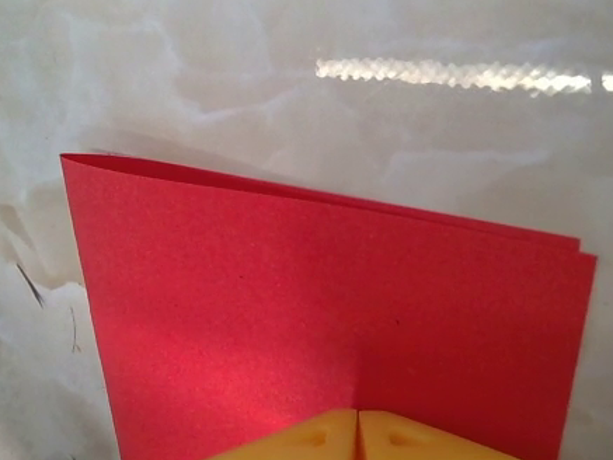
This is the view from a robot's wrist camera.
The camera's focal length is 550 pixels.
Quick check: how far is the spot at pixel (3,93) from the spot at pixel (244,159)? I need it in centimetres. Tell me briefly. Roughly 6.7 centimeters.
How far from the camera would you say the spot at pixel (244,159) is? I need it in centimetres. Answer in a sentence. It's roughly 8.8 centimeters from the lens.
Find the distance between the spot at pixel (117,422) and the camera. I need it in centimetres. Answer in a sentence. It's roughly 13.3 centimeters from the lens.
